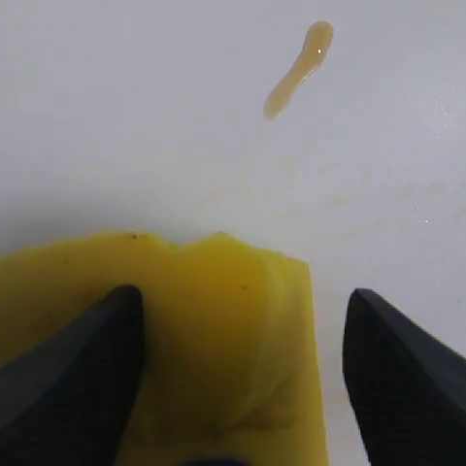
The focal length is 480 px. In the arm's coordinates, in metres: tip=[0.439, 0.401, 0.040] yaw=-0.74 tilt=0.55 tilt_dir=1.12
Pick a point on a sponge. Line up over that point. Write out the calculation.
Sponge: at (211, 282)
Going straight down, the gripper lands at: (244, 348)
Gap right in the image ≈ -0.008 m
Gap up in the image ≈ 0.017 m
Image right, in the arm's axes = (cos(yaw), sin(yaw)) = (cos(-0.74), sin(-0.74)) = (0.738, -0.674)
Image up, in the arm's axes = (-sin(yaw), cos(yaw)) = (0.674, 0.738)
Move = gap right * image right + gap up * image up = -0.008 * (0.738, -0.674) + 0.017 * (0.674, 0.738) = (0.006, 0.018) m
Target = tip + move = (0.439, 0.401) + (0.006, 0.018) = (0.445, 0.419) m
Length of the move = sqrt(0.006^2 + 0.018^2) = 0.019 m
Lined up already (within 0.02 m)? 0.019 < 0.02, so yes
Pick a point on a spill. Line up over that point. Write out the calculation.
Spill: at (298, 71)
Going straight down, the gripper lands at: (244, 348)
Gap right in the image ≈ 0.012 m
Gap up in the image ≈ 0.101 m
Image right, in the arm's axes = (cos(yaw), sin(yaw)) = (cos(-0.74), sin(-0.74)) = (0.738, -0.674)
Image up, in the arm's axes = (-sin(yaw), cos(yaw)) = (0.674, 0.738)
Move = gap right * image right + gap up * image up = 0.012 * (0.738, -0.674) + 0.101 * (0.674, 0.738) = (0.077, 0.066) m
Target = tip + move = (0.439, 0.401) + (0.077, 0.066) = (0.516, 0.467) m
Length of the move = sqrt(0.077^2 + 0.066^2) = 0.101 m
Lined up already (within 0.02 m)? 0.101 >= 0.02, so no
